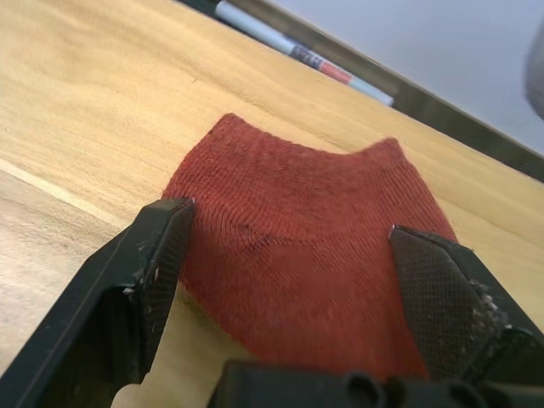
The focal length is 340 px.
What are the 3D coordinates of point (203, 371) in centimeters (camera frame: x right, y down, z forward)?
(-1.9, 4.7, 9.4)

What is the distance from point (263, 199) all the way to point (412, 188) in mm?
59

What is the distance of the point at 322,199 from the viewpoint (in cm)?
11.8

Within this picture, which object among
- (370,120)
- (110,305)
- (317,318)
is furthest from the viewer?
(370,120)

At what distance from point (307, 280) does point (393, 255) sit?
3.1 cm

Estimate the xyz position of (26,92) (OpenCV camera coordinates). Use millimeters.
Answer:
(-91, -42, 124)

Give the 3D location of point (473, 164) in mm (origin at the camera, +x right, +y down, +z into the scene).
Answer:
(92, -18, 147)

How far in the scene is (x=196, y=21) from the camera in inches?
5.90

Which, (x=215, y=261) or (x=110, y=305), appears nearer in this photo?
(x=110, y=305)

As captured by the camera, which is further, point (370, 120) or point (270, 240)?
point (370, 120)

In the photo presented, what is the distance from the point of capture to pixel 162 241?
0.233ft

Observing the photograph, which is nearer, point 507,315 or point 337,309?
point 507,315

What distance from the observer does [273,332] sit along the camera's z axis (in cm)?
9.7

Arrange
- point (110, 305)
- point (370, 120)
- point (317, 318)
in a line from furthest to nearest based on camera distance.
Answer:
point (370, 120), point (317, 318), point (110, 305)

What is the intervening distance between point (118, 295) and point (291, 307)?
0.176 ft

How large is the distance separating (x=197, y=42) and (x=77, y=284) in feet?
0.399

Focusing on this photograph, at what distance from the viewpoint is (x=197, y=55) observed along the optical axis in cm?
14.4

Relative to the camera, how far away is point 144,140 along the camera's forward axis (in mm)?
124

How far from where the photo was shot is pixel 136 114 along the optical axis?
128 millimetres

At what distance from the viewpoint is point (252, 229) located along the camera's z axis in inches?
4.12

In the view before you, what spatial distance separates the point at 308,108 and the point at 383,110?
36mm

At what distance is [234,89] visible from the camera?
0.459 feet
